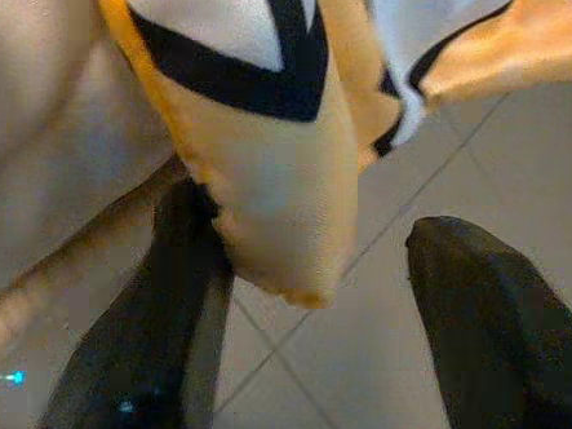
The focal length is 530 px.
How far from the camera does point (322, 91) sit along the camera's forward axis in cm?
6.9

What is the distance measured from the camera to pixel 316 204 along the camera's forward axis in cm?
7.9

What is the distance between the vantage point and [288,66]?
6.3 cm

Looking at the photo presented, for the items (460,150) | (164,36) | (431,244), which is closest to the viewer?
(164,36)

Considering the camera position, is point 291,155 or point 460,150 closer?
point 291,155

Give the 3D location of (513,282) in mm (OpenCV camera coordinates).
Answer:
(31, 9, 73)

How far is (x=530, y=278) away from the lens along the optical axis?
74mm

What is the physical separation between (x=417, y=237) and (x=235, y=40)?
56 mm

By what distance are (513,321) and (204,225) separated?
1.80 inches

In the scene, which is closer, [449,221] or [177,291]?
[177,291]

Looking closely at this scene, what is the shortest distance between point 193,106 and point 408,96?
0.073 metres

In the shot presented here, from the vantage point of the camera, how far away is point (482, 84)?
15.8cm

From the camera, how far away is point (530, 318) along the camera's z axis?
6.8cm

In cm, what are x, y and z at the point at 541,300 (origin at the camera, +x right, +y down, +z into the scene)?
(3.4, 1.1, 7.0)

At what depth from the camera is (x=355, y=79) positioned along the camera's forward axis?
0.103 m

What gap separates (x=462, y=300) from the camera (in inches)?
3.19

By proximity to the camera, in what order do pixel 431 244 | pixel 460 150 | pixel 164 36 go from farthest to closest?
pixel 460 150 > pixel 431 244 > pixel 164 36

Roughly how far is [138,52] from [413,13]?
0.072 m

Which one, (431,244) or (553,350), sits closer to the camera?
(553,350)

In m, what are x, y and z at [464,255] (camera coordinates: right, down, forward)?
(0.027, 0.006, 0.081)

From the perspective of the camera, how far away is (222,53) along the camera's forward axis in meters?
0.061
